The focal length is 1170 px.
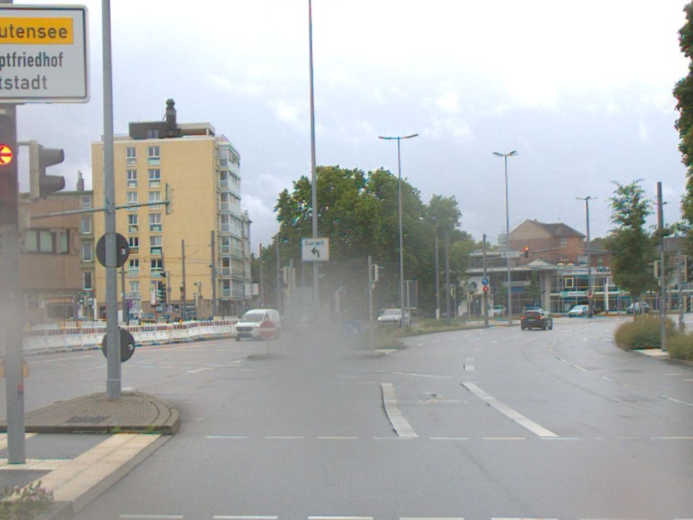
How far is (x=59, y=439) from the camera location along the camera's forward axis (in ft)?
46.1

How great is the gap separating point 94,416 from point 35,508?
798cm

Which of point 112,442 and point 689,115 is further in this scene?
point 689,115

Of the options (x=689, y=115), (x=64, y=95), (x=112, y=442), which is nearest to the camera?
(x=64, y=95)

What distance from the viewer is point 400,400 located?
68.6ft

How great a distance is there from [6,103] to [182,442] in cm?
442

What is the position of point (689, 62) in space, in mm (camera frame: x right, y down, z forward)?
(15054, -8219, 52370)

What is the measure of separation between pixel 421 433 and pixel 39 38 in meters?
6.81

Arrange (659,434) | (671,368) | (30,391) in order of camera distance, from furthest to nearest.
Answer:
(671,368) → (30,391) → (659,434)

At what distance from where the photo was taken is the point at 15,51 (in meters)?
11.9

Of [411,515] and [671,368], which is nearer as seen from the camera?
[411,515]

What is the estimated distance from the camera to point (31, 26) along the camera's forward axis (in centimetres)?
1191

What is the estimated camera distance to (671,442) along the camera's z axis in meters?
14.3

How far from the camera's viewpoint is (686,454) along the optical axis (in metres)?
13.2

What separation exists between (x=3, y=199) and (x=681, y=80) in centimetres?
3454

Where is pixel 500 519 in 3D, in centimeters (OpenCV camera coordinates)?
(116, 188, 885)

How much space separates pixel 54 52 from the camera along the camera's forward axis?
1196 centimetres

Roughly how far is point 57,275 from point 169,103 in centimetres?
5334

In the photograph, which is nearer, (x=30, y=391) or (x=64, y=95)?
(x=64, y=95)

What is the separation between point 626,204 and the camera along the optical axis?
5241 cm

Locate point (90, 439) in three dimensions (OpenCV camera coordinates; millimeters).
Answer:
(-3137, 2095, 14169)

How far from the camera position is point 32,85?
1188 centimetres

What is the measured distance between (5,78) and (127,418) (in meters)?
5.45
